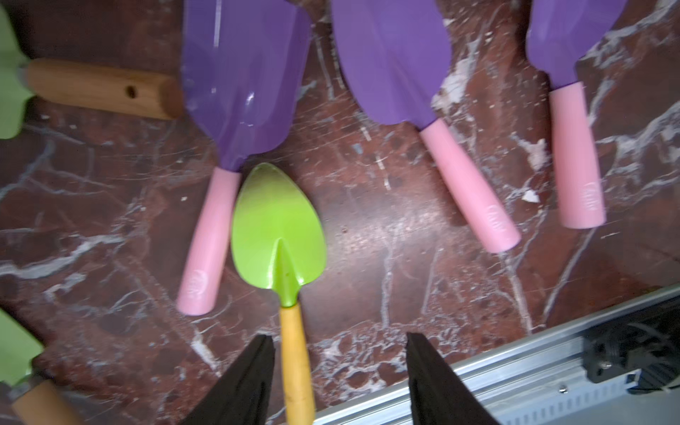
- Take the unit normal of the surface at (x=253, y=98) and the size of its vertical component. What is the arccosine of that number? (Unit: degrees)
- approx. 9 degrees
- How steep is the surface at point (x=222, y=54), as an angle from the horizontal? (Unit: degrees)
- approx. 21 degrees
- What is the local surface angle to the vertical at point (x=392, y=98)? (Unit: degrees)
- approx. 84 degrees
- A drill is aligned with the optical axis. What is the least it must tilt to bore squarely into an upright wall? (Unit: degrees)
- approx. 71 degrees
